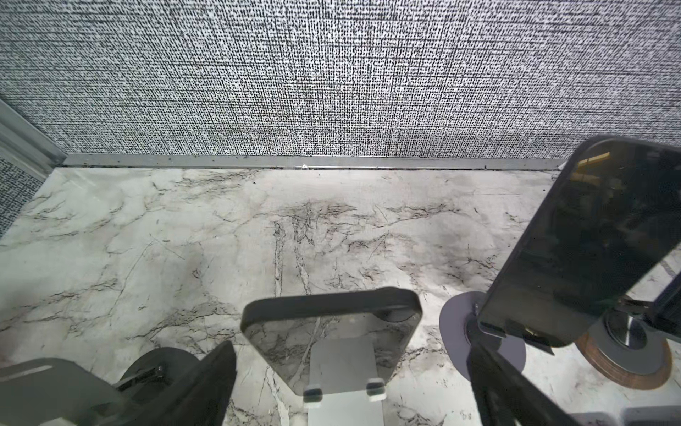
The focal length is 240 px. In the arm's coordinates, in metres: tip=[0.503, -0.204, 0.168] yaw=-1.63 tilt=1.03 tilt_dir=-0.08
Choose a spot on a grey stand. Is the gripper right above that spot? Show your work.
Grey stand: at (344, 407)
Where the gripper would land: (346, 360)
Offset right in the image ~ 0.002 m
Offset up in the image ~ -0.027 m
Image right, in the arm's axes = (cos(yaw), sin(yaw)) = (cos(-1.63), sin(-1.63)) = (-0.059, -0.998)
Image up, in the arm's axes = (-sin(yaw), cos(yaw)) = (0.998, -0.059)
Move = offset right * image right + offset up * image up = 0.002 * (-0.059, -0.998) + (-0.027) * (0.998, -0.059) = (-0.027, 0.000) m
New position = tip + move = (0.503, -0.204) + (-0.027, 0.000) = (0.476, -0.204) m
Length of the move = sqrt((-0.027)**2 + 0.000**2) = 0.027 m
Lined up (within 0.02 m)? 0.027 >= 0.02, so no
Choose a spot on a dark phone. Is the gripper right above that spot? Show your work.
Dark phone: at (284, 324)
Where the gripper would land: (346, 360)
Offset right in the image ~ -0.024 m
Offset up in the image ~ 0.010 m
Image right, in the arm's axes = (cos(yaw), sin(yaw)) = (cos(-1.63), sin(-1.63)) = (-0.059, -0.998)
Image up, in the arm's axes = (-sin(yaw), cos(yaw)) = (0.998, -0.059)
Move = offset right * image right + offset up * image up = -0.024 * (-0.059, -0.998) + 0.010 * (0.998, -0.059) = (0.011, 0.023) m
New position = tip + move = (0.503, -0.204) + (0.011, 0.023) = (0.514, -0.181) m
Length of the move = sqrt(0.011**2 + 0.023**2) = 0.025 m
Lined up (within 0.02 m)? 0.025 >= 0.02, so no
